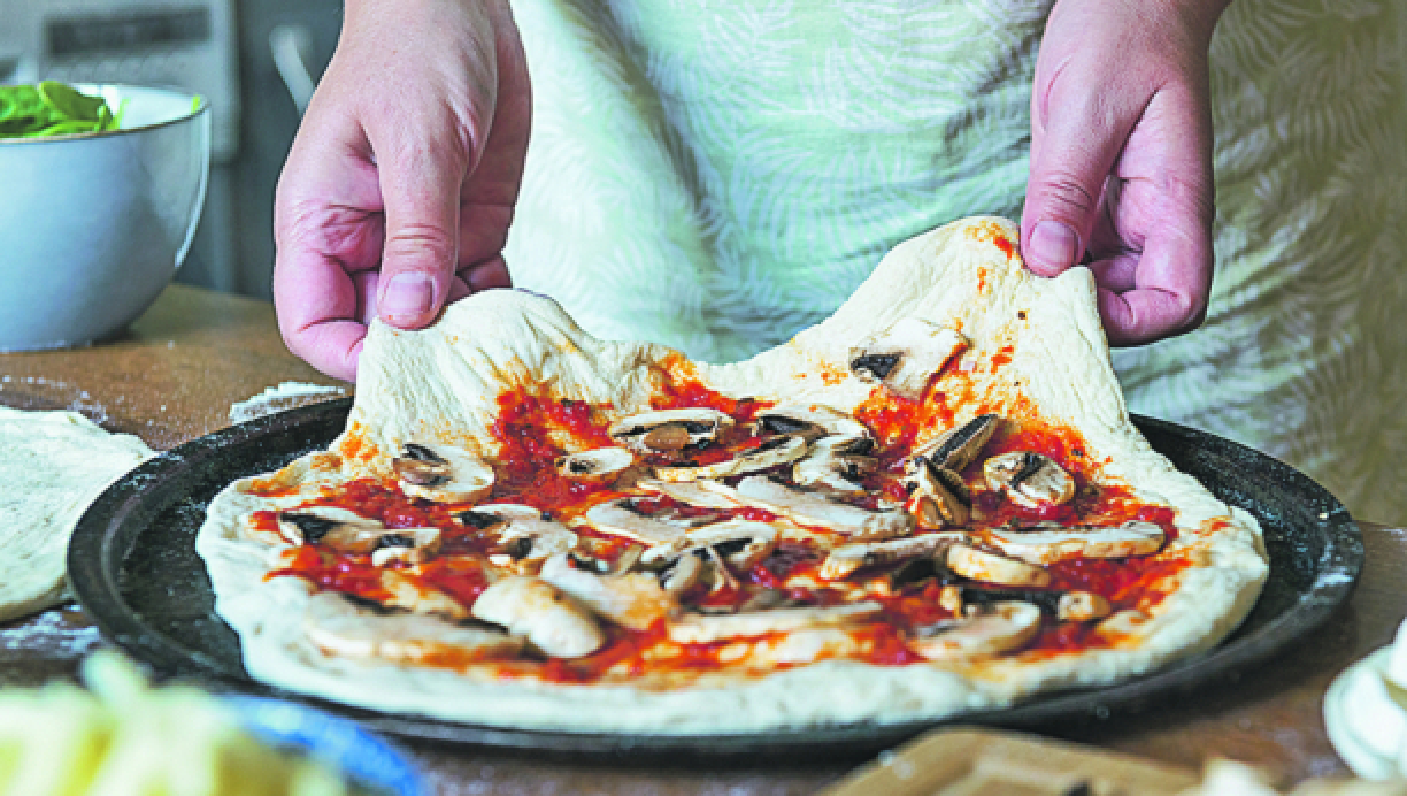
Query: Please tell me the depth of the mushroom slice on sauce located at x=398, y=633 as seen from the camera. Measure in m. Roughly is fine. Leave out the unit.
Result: 0.47
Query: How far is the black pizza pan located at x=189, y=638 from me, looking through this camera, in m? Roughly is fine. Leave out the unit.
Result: 0.49
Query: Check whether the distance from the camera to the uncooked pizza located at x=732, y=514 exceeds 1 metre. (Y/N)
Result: N
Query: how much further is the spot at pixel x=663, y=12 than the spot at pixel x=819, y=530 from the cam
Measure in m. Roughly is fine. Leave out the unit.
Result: 0.20
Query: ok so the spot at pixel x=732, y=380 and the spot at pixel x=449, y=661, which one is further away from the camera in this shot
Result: spot at pixel x=732, y=380
